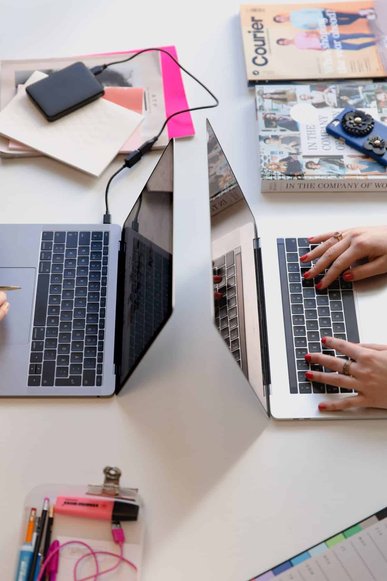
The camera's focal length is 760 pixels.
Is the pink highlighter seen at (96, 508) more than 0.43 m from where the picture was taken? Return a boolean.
true
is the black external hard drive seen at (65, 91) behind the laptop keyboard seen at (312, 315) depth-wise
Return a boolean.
true
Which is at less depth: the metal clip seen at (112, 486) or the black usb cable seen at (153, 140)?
the metal clip
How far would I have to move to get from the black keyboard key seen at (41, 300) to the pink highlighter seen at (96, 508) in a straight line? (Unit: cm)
35.4 cm
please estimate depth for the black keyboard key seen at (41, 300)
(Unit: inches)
48.4 in
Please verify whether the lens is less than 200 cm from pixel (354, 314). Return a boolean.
true
